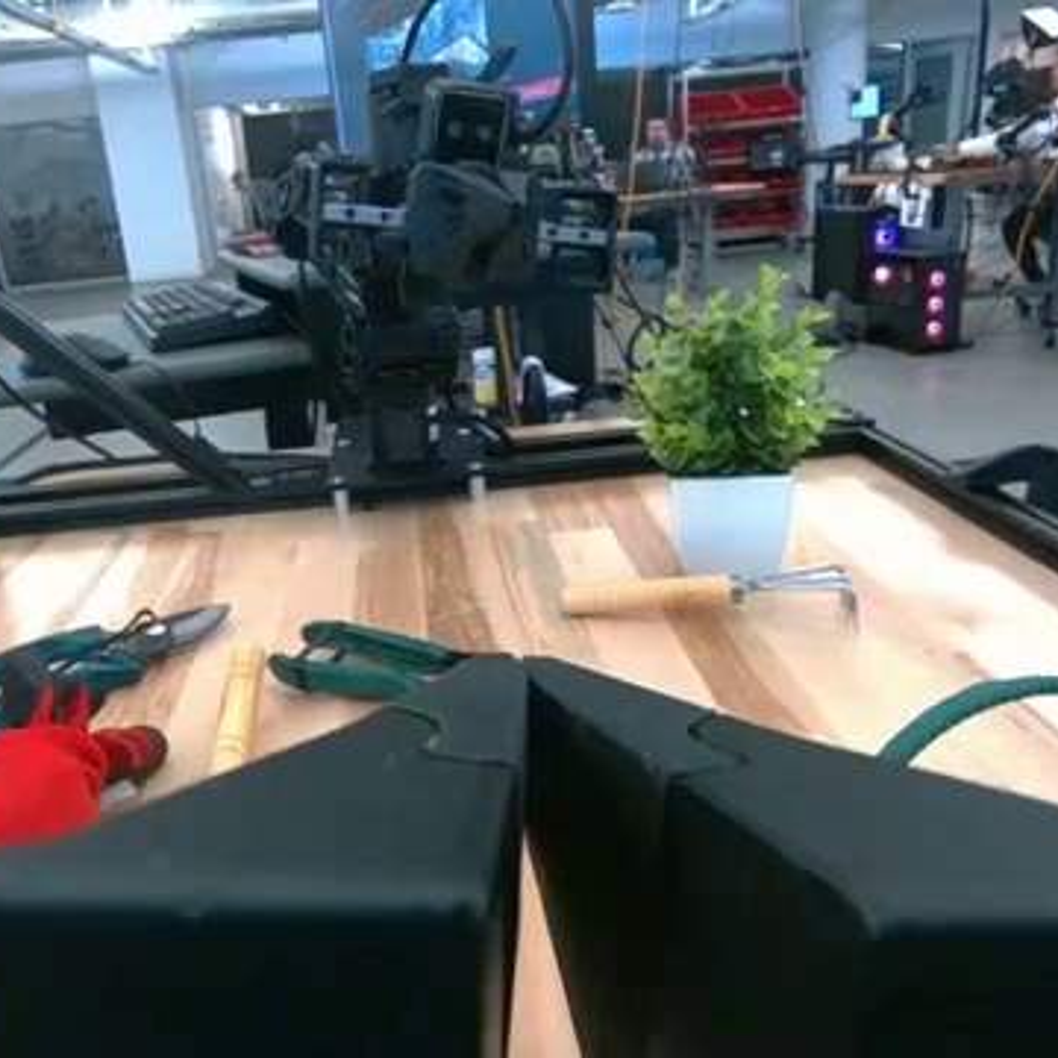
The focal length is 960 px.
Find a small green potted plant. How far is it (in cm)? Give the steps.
Location: (733, 395)
Edges: (727, 291), (744, 576)
Size in the image = sqrt((744 - 727)^2 + (576 - 291)^2) = 286 px
True size ≈ 16.2 cm
Distance from the camera = focal length * true size / size in the image = 960 * 16.2 / 286 = 54.4 cm
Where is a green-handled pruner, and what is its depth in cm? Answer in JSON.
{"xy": [401, 648], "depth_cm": 50.0}
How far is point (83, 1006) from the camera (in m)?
0.038
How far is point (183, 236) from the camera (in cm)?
442.6
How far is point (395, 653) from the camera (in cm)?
50.2
